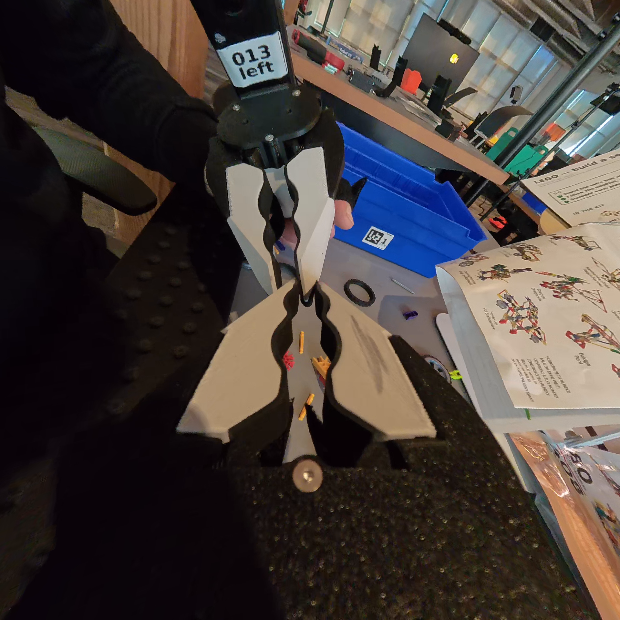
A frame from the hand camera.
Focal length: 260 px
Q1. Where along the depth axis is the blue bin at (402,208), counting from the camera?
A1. 14.1 inches

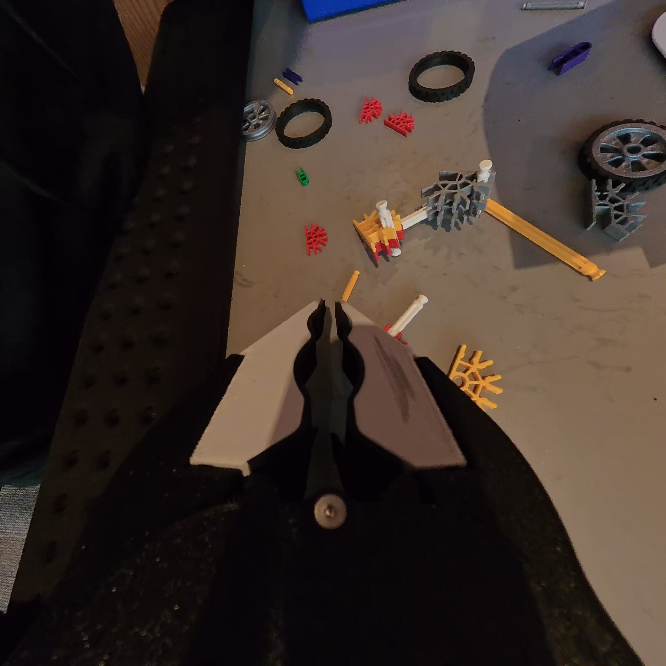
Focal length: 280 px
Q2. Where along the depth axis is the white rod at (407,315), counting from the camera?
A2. 6.0 inches

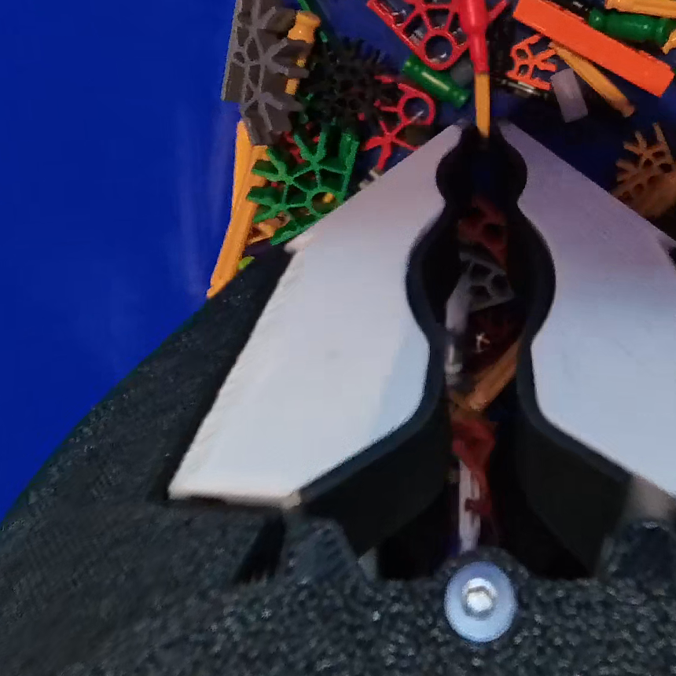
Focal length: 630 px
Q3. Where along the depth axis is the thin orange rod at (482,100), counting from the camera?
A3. 5.1 inches

